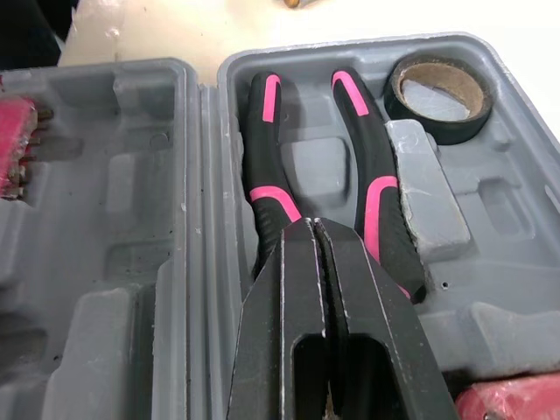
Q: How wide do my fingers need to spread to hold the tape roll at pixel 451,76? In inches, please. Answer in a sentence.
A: I'd put it at 1.6 inches.
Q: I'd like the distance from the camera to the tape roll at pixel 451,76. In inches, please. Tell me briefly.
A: Approximately 5.5 inches.
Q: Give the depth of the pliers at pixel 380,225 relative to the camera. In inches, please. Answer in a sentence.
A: I'd say 4.1 inches.
